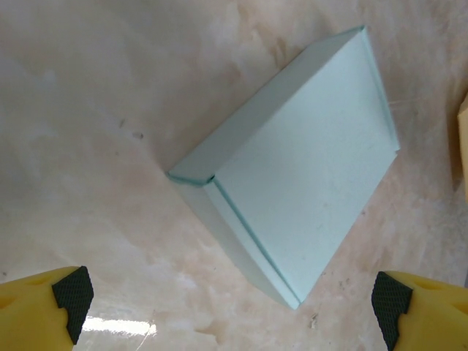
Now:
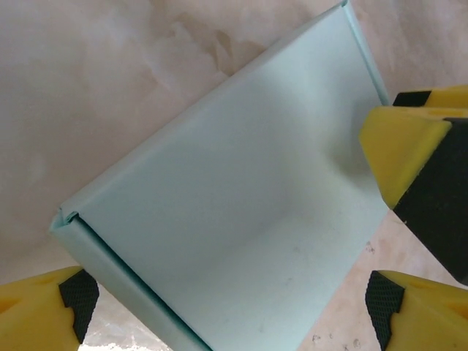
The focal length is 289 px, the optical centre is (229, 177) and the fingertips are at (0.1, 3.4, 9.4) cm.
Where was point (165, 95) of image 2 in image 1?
[243, 84]
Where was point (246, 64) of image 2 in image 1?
[291, 61]
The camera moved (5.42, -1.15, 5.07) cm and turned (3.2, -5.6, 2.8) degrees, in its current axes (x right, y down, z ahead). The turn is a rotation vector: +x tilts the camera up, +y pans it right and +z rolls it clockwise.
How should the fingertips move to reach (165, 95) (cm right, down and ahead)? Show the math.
In image 1: (243, 84)
Lens distortion: small
Without the rotation = (243, 84) rotated by (-3.2, 5.6, -2.8) degrees = (267, 100)
Parallax in x = 267 − 165 = 102 px
Pixels from centre = 267 − 229 = 38 px
Depth = (focal length × move right − pixels from centre × move ahead) / parallax = (289 × 5.42 − 38 × 5.07) / 102 = (1566.38 − 192.66) / 102 = 1373.72 / 102 = 13.5 cm
Right of the camera = (x − centre x) × depth / focal length = (165 − 229) × 13.5 / 289 = -3.0 cm
Down from the camera = (y − centre y) × depth / focal length = (95 − 177) × 13.5 / 289 = -3.8 cm
Offset = (right, down, depth) − fingertips = (-3.0, -3.8, 13.5) − (0.1, 3.4, 9.4) = (-3.1, -7.2, 4.1) cm
Would closing now pinch that exact spot? no
